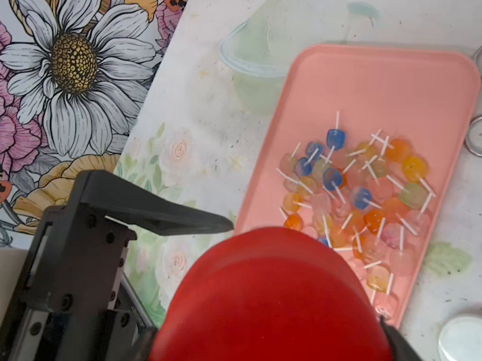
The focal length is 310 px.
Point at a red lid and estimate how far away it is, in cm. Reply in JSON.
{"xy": [271, 350], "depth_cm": 7.3}
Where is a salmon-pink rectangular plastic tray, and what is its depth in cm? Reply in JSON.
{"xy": [404, 91], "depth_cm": 33.1}
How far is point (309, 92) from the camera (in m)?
0.405
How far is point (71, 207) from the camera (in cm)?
16.8
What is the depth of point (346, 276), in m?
0.086
